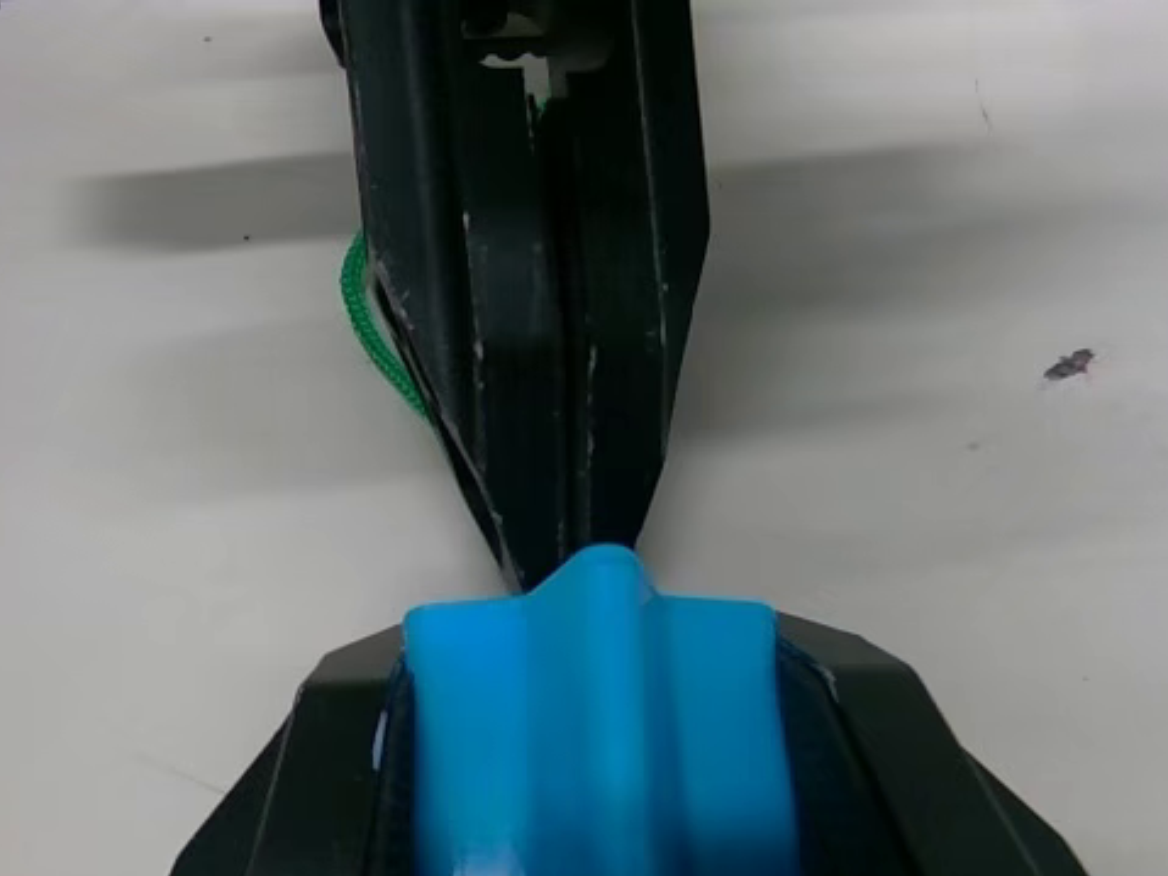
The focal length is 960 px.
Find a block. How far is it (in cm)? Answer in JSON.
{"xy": [596, 767], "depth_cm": 7.1}
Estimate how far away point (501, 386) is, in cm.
8.8
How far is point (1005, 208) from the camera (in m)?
0.13
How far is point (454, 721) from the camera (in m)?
0.08
